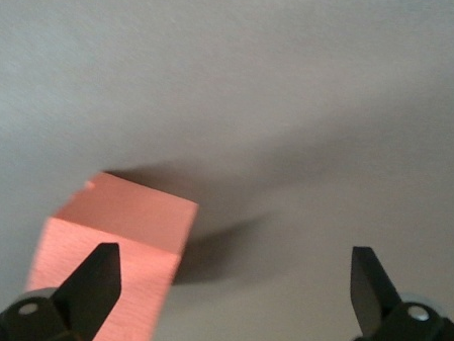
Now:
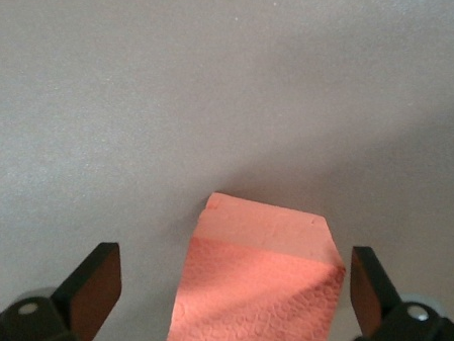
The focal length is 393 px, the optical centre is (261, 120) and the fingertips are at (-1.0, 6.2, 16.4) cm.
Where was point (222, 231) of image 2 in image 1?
[87, 211]
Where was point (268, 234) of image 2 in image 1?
[130, 217]
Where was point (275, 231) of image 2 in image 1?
[139, 214]
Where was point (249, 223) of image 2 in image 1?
[118, 205]
